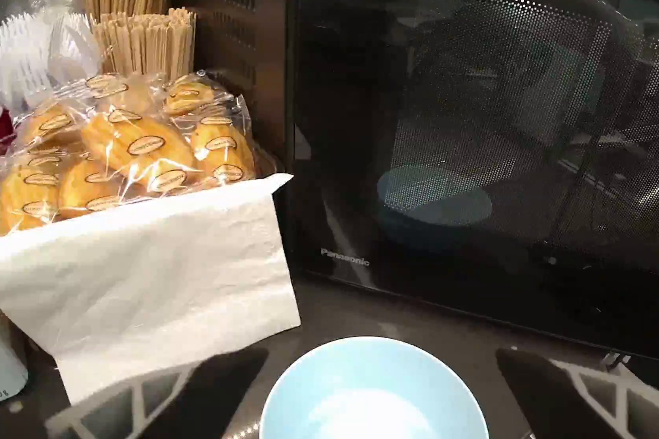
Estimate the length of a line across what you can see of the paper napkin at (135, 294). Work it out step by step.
Real size ≈ 16.3 cm
Edges: (17, 325), (285, 256)
Size in the image = √((285 − 17)² + (325 − 256)²) = 277 px
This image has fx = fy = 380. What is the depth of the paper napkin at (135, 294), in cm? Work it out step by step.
Depth = focal length × real size / size in the image = 380 × 16.3 / 277 = 22.4 cm
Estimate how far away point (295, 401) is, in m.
0.220
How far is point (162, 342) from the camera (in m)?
0.240
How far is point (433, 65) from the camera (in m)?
0.239
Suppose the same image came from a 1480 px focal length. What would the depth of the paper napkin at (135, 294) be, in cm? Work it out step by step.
Depth = focal length × real size / size in the image = 1480 × 16.3 / 277 = 87.1 cm
